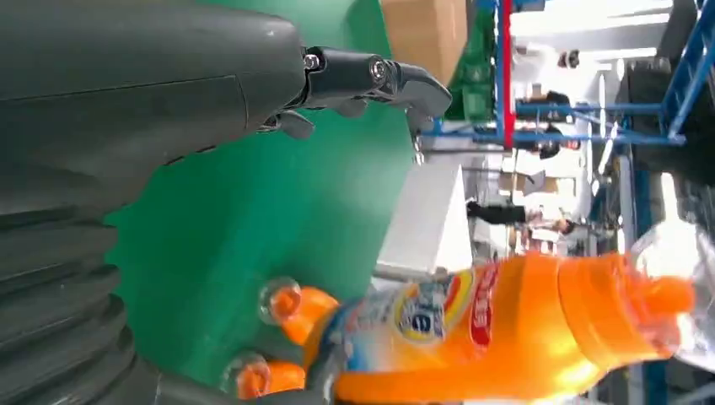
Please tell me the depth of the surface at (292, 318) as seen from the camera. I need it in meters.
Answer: 0.462m.
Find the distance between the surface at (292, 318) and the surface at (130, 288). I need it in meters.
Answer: 0.196m.
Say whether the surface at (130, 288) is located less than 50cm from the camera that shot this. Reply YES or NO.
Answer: YES.
